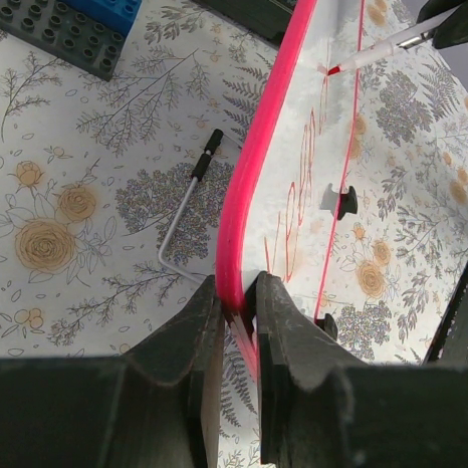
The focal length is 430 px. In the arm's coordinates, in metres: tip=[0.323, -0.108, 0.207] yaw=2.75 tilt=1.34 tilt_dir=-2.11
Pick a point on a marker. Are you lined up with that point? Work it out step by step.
Marker: pixel (413, 35)
Going straight down, the gripper lands at: (107, 356)
Gap right in the picture ≈ 0.085 m
Gap up in the picture ≈ 0.141 m
Picture right, in the arm's axes = (cos(yaw), sin(yaw)) = (cos(2.75), sin(2.75)) = (-0.924, 0.382)
Picture up, in the arm's axes = (-sin(yaw), cos(yaw)) = (-0.382, -0.924)
Move = gap right × picture right + gap up × picture up = 0.085 × (-0.924, 0.382) + 0.141 × (-0.382, -0.924) = (-0.132, -0.098) m
Target = tip + move = (0.323, -0.108) + (-0.132, -0.098) = (0.191, -0.206) m
Length of the move = √((-0.132)² + (-0.098)²) = 0.164 m
Lined up (within 0.02 m)? 0.164 ≥ 0.02, so no
